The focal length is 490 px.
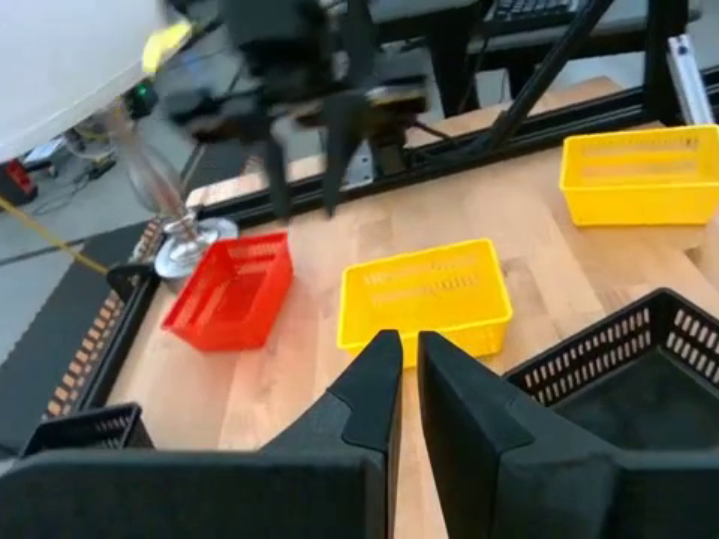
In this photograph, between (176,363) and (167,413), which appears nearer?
(167,413)

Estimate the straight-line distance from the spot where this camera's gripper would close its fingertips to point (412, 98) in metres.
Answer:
0.251

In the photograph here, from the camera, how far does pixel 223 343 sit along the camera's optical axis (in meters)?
0.538

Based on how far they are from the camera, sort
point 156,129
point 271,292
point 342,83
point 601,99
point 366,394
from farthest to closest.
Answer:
point 156,129 > point 601,99 > point 271,292 > point 342,83 > point 366,394

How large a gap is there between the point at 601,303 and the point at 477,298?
11.5 cm

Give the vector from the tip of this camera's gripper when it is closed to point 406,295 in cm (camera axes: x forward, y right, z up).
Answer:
(40.6, 3.9, -0.8)

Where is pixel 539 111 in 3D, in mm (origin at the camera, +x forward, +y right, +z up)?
(734, 274, 240)

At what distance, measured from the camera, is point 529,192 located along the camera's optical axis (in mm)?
612

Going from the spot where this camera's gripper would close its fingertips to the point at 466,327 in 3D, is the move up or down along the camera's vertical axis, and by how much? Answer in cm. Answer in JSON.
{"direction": "down", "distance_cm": 2.8}

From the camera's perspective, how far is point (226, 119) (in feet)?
1.072

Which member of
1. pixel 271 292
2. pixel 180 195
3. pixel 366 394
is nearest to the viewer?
pixel 366 394

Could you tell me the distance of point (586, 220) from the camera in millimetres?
524

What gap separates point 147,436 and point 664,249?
1.749 ft

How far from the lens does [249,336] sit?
519mm

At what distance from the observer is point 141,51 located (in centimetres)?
45.6

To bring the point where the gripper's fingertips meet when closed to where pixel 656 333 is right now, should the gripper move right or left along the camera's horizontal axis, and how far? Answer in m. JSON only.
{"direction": "right", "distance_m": 0.229}

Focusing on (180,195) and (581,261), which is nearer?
(581,261)

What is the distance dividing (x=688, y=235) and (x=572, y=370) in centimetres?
22.4

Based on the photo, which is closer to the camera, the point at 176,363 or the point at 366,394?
the point at 366,394

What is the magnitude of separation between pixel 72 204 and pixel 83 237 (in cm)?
64.9

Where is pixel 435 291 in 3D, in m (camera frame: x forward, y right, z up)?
(0.508, 0.079, -0.023)

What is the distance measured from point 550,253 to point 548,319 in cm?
9.5

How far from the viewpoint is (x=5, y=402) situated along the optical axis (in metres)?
1.975

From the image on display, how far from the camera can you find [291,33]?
0.889 ft

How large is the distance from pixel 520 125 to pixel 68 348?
2.179 meters

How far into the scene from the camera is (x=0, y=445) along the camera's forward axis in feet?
5.578

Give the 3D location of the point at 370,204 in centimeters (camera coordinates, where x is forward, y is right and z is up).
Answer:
(70.0, 1.6, 9.3)
